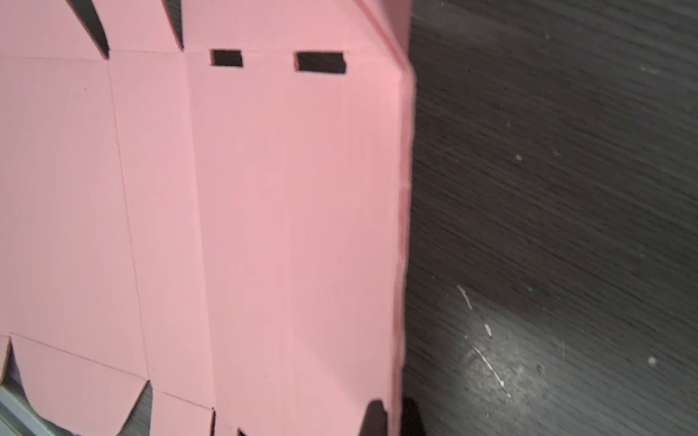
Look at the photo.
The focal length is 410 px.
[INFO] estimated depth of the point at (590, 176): 123mm
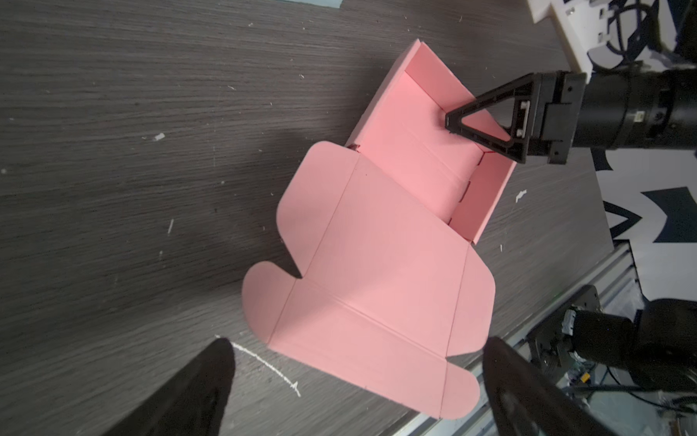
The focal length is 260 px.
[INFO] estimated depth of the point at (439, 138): 277mm
